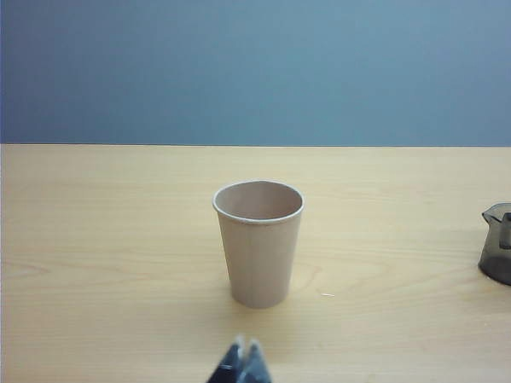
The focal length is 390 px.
Could you estimate how far the paper cup is from the fingertips of the gripper?
About 20.1 centimetres straight-line.

